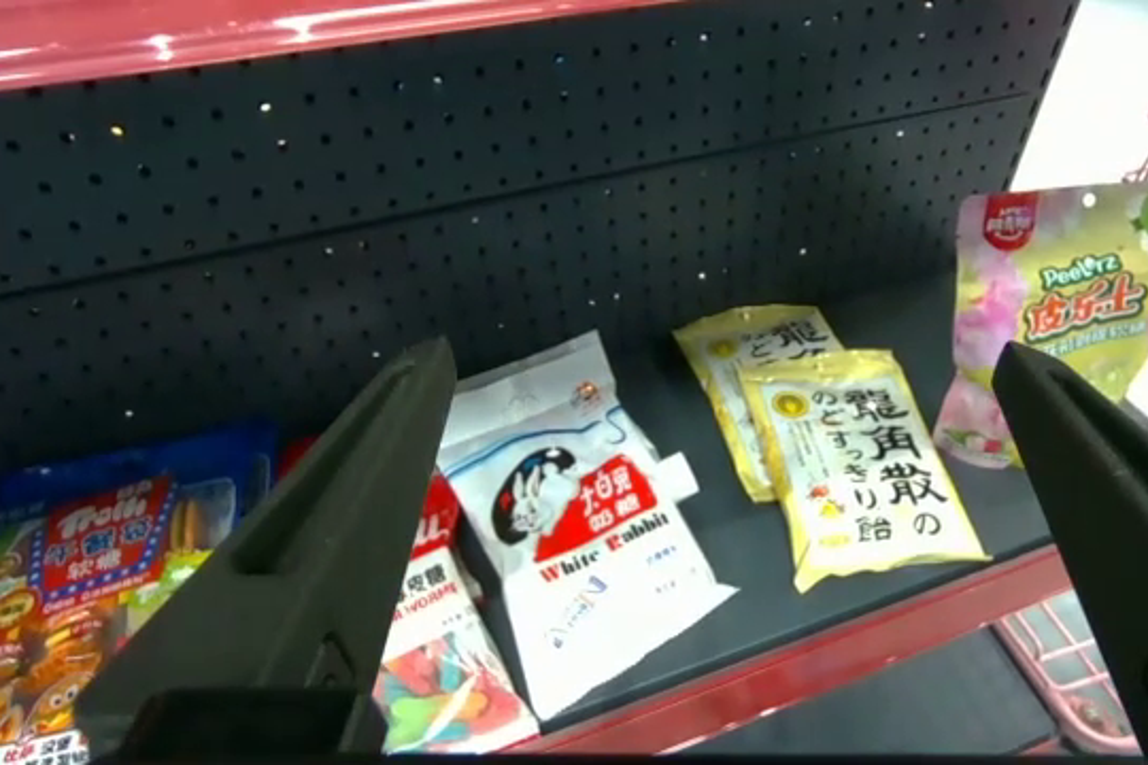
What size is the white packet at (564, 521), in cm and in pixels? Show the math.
Actual size ≈ 22.6 cm
Endpoints: (486, 374), (638, 659)
Size in the image = √((638 − 486)² + (659 − 374)²) = 323 px
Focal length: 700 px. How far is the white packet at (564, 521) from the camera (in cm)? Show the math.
Depth = focal length × actual size ÷ size in the image = 700 × 22.6 ÷ 323 = 49.0 cm
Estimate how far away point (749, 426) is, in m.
0.529
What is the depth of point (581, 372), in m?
0.511
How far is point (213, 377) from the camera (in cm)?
49.1
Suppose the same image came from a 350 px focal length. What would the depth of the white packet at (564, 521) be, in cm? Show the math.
Depth = focal length × actual size ÷ size in the image = 350 × 22.6 ÷ 323 = 24.5 cm
